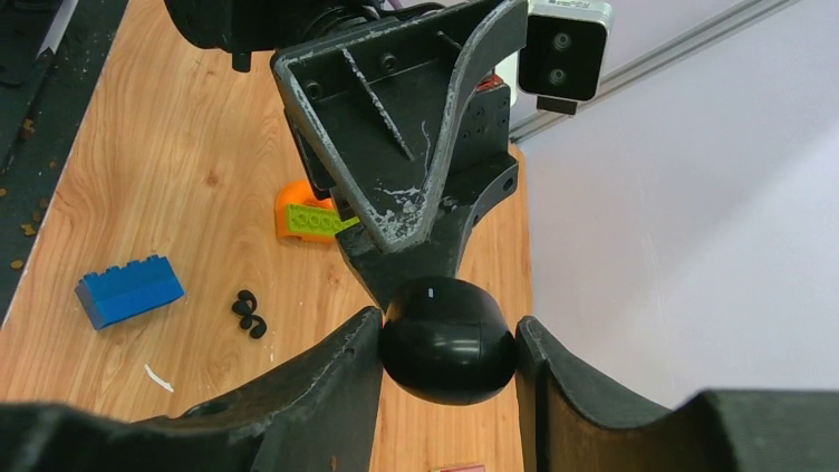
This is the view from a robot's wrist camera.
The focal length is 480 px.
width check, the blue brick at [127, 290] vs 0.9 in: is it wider Yes.
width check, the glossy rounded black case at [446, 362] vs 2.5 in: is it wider No.
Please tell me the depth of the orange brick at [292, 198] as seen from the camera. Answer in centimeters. 55.7
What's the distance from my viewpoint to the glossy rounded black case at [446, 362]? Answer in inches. 4.9
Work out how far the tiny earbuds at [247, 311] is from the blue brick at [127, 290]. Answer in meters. 0.113
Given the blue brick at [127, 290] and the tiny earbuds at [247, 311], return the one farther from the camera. tiny earbuds
